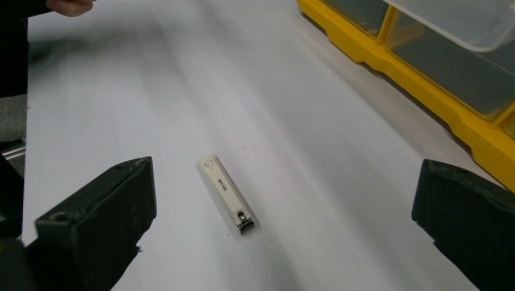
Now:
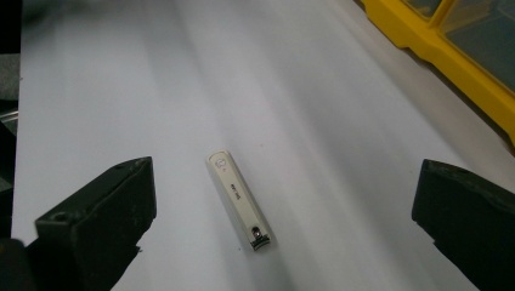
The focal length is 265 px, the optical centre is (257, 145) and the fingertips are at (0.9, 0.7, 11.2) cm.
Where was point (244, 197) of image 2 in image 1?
[229, 188]
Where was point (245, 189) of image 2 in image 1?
[231, 183]
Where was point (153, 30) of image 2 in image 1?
[147, 61]
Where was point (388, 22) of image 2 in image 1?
[345, 43]
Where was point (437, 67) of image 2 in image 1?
[388, 75]
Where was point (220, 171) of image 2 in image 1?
[208, 170]
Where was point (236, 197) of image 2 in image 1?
[223, 189]
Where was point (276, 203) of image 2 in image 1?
[258, 193]
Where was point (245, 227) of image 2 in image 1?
[232, 212]
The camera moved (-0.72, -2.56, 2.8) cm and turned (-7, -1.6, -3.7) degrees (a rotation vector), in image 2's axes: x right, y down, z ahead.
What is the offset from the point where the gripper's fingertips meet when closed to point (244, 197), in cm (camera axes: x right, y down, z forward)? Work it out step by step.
Match in image 1: (229, 188)
Lens distortion: small
Corrected for the turn = (229, 188) rotated by (7, 1.6, 3.7) degrees = (235, 154)
Parallax in y = 154 - 197 = -43 px
Pixels from centre = 154 - 145 = 9 px
Depth = (focal length * move down - pixels from centre * move ahead) / parallax = (265 * (-2.56) - 9 * 2.8) / (-43) = (-678.4 - 25.2) / (-43) = -703.6 / (-43) = 16.4 cm
Right of the camera = (x - centre x) * depth / focal length = (244 - 257) * 16.4 / 265 = -0.8 cm
Down from the camera = (y - centre y) * depth / focal length = (197 - 145) * 16.4 / 265 = 3.2 cm
Offset = (right, down, depth) - fingertips = (-0.8, 3.2, 16.4) - (0.9, 0.7, 11.2) = (-1.7, 2.5, 5.2) cm
Would the fingertips close on that exact spot? no
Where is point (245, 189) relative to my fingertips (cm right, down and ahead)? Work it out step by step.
Match in image 1: (231, 183)
Lens distortion: small
Corrected for the turn = (231, 183) rotated by (7, 1.6, 3.7) degrees = (237, 149)
Parallax in y = 149 - 189 = -40 px
Pixels from centre = 149 - 145 = 4 px
Depth = (focal length * move down - pixels from centre * move ahead) / parallax = (265 * (-2.56) - 4 * 2.8) / (-40) = (-678.4 - 11.2) / (-40) = -689.6 / (-40) = 17.2 cm
Right of the camera = (x - centre x) * depth / focal length = (245 - 257) * 17.2 / 265 = -0.8 cm
Down from the camera = (y - centre y) * depth / focal length = (189 - 145) * 17.2 / 265 = 2.9 cm
Offset = (right, down, depth) - fingertips = (-0.8, 2.9, 17.2) - (0.9, 0.7, 11.2) = (-1.7, 2.2, 6.0) cm
Would the fingertips close on that exact spot? no
